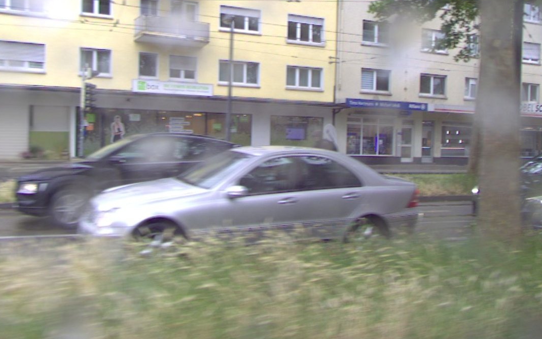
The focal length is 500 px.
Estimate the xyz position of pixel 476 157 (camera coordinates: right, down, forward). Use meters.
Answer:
(2.09, -0.12, 5.17)

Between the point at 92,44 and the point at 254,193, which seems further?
the point at 92,44

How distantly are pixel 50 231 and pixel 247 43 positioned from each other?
68.8ft

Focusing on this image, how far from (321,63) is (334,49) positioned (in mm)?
1225

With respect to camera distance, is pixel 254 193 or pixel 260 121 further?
pixel 260 121

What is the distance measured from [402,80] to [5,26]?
73.5ft

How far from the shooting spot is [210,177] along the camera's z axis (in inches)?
239

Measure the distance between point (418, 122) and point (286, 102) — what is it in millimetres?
9538

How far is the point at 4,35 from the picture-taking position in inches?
863

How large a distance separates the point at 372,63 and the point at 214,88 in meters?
10.3

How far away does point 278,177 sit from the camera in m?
6.18

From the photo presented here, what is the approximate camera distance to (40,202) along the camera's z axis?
7556 mm

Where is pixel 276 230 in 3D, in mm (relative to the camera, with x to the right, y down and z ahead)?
(66, 692, 5972)

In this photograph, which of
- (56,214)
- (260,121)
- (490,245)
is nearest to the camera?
(490,245)

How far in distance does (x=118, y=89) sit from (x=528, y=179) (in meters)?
20.6

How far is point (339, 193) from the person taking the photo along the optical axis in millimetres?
6274

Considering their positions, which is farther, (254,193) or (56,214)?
(56,214)

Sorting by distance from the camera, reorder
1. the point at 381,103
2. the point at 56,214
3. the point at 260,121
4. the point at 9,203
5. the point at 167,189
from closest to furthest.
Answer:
the point at 167,189 < the point at 56,214 < the point at 9,203 < the point at 260,121 < the point at 381,103

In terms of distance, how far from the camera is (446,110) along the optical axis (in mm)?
33011

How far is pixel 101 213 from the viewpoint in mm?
5523

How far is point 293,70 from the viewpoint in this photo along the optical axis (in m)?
28.3

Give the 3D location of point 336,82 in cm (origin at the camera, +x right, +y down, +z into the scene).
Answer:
(386, -489, 2934)

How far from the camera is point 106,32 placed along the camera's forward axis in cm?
2373
